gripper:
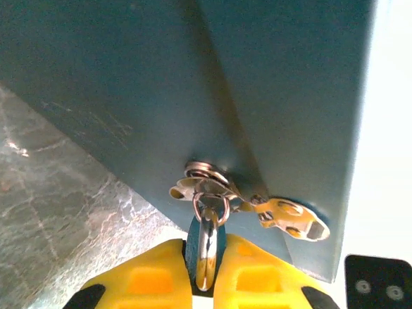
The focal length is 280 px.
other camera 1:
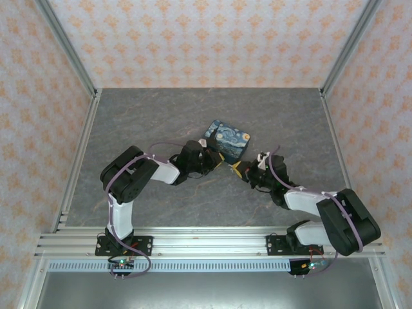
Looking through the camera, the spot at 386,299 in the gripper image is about 17.9 cm away.
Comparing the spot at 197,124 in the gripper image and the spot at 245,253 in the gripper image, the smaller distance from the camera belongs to the spot at 197,124 in the gripper image.
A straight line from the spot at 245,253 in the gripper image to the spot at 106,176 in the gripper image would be 5.3 cm long.
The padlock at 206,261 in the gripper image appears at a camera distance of 6.9 cm.
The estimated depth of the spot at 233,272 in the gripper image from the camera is 7.0 cm.
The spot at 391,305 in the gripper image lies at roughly 17.7 cm from the camera.
